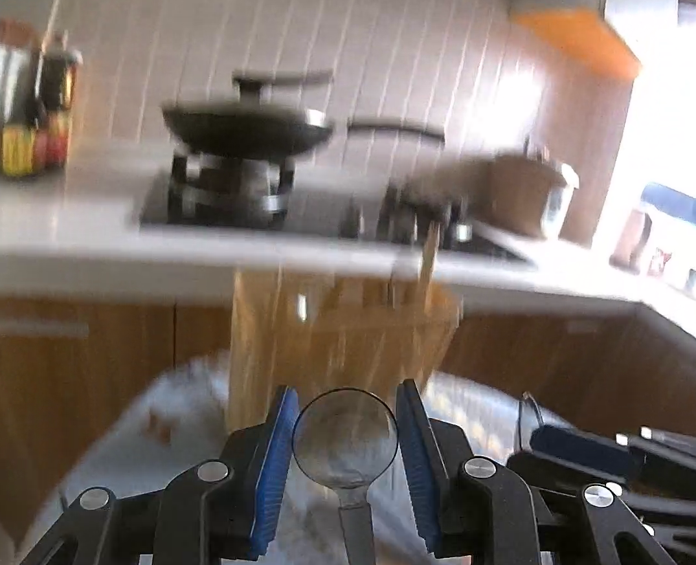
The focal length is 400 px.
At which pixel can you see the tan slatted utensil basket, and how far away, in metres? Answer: 341,347, 0.286 m
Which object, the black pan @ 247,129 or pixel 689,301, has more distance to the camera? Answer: It's pixel 689,301.
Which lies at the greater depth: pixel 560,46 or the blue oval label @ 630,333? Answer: I can't answer that: there isn't a blue oval label in the photo.
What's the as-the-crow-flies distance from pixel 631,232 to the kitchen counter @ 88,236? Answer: My estimate is 1.501 m.
